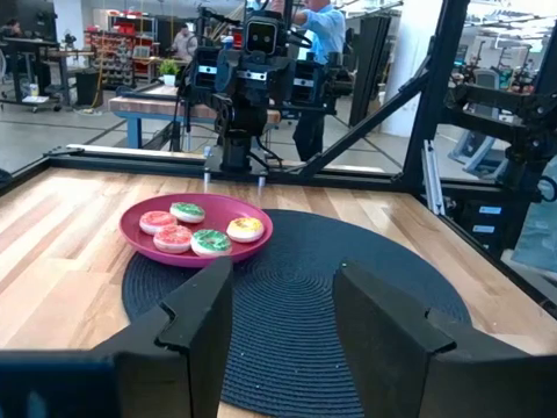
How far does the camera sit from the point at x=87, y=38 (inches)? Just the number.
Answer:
166.0
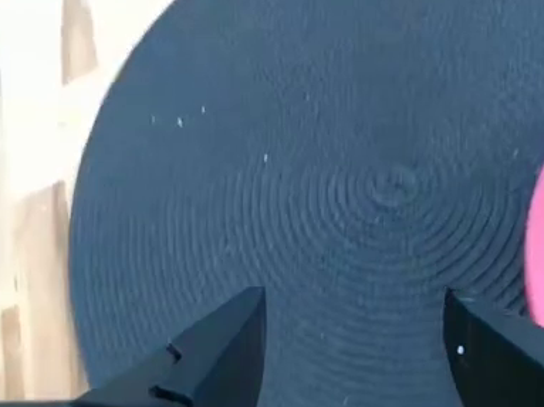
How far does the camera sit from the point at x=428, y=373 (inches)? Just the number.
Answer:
7.2
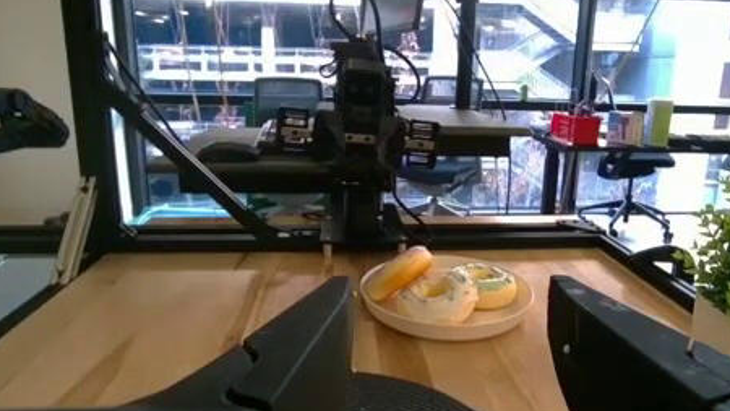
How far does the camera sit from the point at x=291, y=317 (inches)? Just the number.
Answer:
3.4
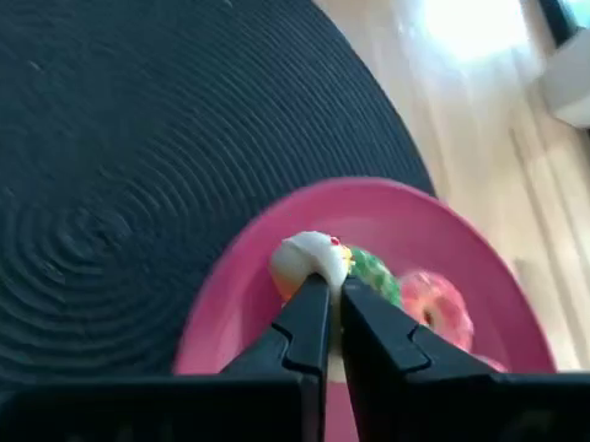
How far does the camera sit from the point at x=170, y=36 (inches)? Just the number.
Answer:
7.3
